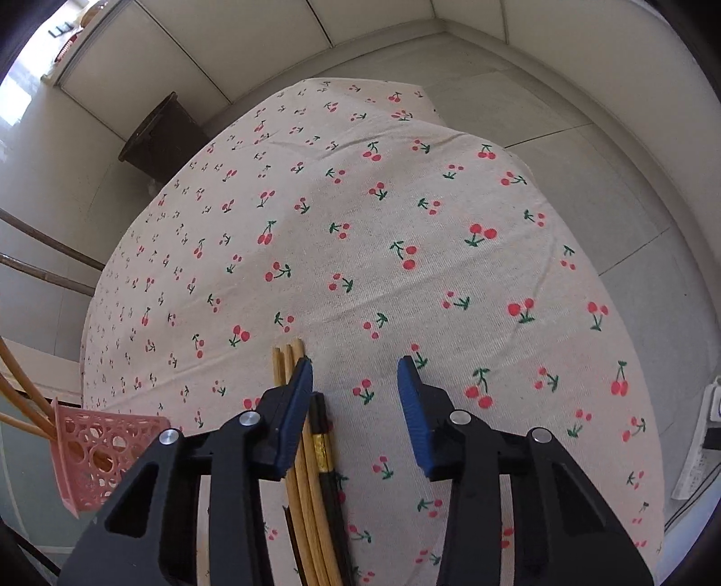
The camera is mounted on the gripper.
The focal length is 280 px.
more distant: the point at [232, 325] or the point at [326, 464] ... the point at [232, 325]
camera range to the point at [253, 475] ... 0.060 m
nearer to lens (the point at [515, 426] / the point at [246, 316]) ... the point at [515, 426]
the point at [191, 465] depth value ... 0.061 m
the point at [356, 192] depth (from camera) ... 0.160 m
